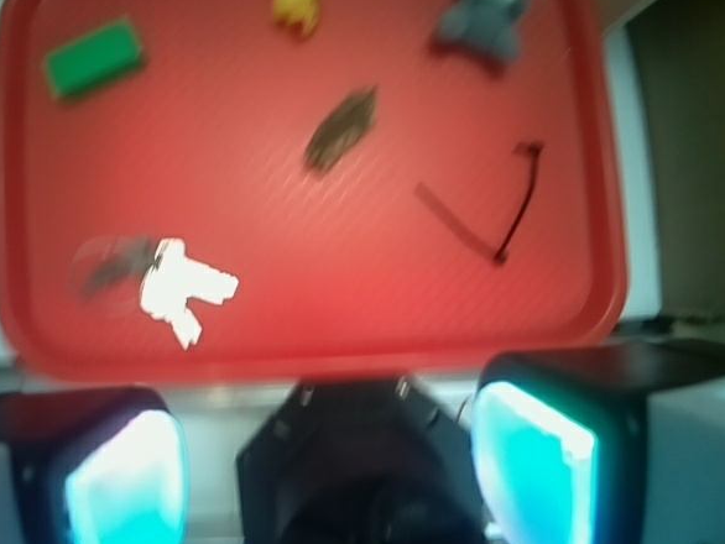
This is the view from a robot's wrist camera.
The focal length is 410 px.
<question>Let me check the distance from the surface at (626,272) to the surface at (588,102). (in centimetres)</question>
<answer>Roughly 12.1cm.</answer>
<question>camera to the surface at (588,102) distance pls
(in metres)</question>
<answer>Roughly 0.283m.</answer>
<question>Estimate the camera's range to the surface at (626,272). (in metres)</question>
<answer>Roughly 0.279m.</answer>
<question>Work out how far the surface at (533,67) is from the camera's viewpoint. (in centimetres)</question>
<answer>Roughly 28.8cm.</answer>
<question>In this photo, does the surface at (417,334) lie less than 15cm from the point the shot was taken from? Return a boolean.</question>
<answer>False</answer>
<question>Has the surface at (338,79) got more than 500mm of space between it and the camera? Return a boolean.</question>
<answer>False</answer>
